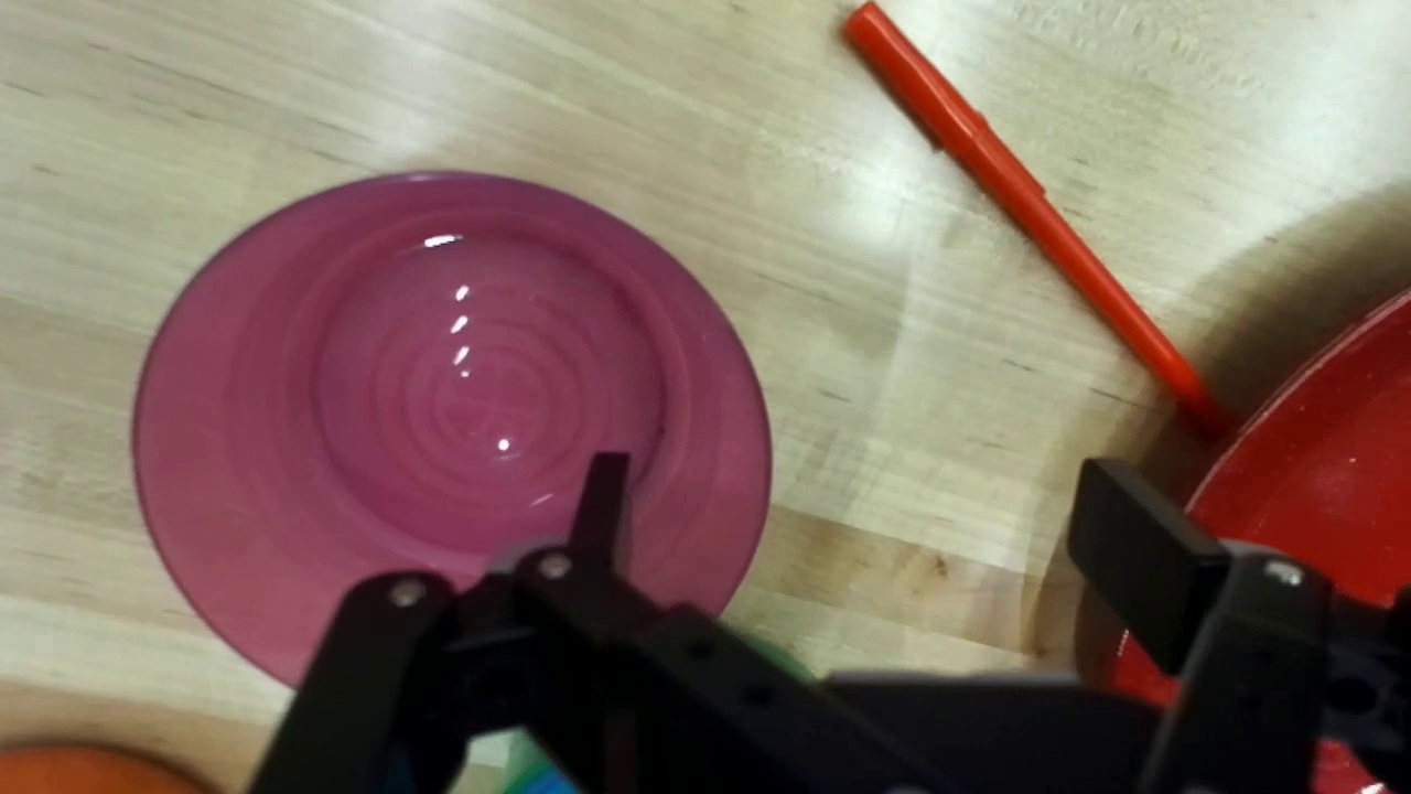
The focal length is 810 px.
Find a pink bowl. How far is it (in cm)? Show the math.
Location: (474, 374)
Opposite edges: (133, 466), (749, 361)
Apparent span = √((749 - 133)² + (466 - 361)²) = 625 px
Real span ≈ 14.7 cm
Depth = focal length × real span / apparent span = 810 × 14.7 / 625 = 19.1 cm
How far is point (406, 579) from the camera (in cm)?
10.6
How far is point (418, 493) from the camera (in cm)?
20.3
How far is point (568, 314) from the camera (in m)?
0.19
